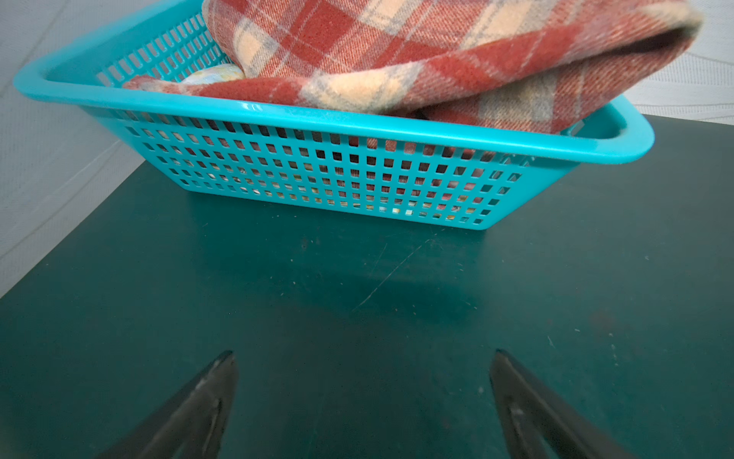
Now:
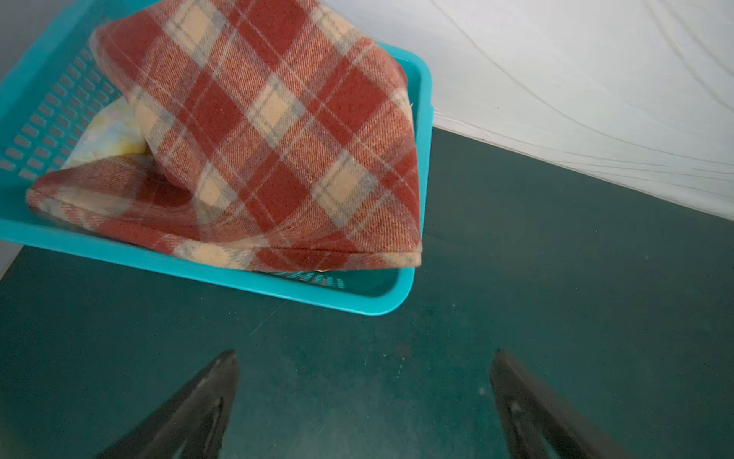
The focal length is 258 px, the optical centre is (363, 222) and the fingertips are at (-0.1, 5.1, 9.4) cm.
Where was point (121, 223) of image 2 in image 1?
[228, 83]
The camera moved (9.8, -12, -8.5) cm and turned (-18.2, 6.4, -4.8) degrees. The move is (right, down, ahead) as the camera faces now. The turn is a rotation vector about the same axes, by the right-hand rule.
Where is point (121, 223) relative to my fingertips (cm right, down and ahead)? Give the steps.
Match in image 1: (228, 83)
Lens distortion: small
Corrected for the turn = (228, 83) rotated by (18.2, -6.4, 4.8) degrees = (160, -88)
Disparity in y = -88 - 223 = -311 px
Pixels from centre = -88 - 222 = -310 px
Depth = (focal length × move down - pixels from centre × move ahead) / disparity = (258 × (-12) - (-310) × (-8.5)) / (-311) = (-3096 - 2635) / (-311) = -5731 / (-311) = 18.4 cm
Right of the camera = (x - centre x) × depth / focal length = (121 - 363) × 18.4 / 258 = -17.3 cm
Down from the camera = (y - centre y) × depth / focal length = (223 - 222) × 18.4 / 258 = 0.1 cm
From the fingertips = (right, down, depth) - fingertips = (-17.3, 0.1, 18.4) - (-0.1, 5.1, 9.4) = (-17.2, -5.0, 9.0) cm
Is that point where the fingertips would close? no
